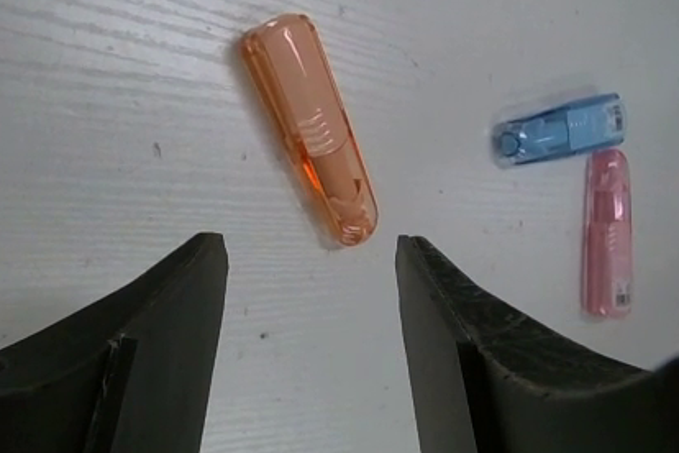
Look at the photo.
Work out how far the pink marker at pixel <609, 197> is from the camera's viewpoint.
approx. 32.3 cm
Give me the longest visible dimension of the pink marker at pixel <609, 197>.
approx. 8.3 cm
